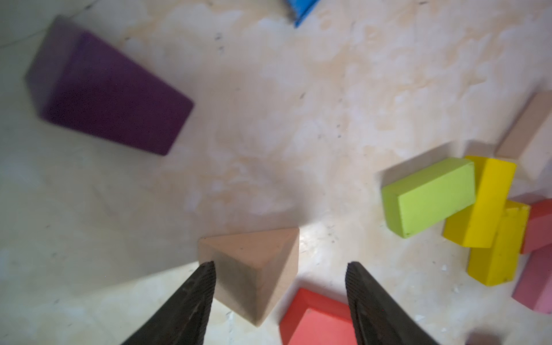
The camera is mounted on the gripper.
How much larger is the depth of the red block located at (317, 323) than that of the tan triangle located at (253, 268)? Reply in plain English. The gap is 1.3 inches.
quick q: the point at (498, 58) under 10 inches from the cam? yes
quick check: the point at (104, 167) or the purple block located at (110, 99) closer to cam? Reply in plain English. The closer one is the purple block located at (110, 99).
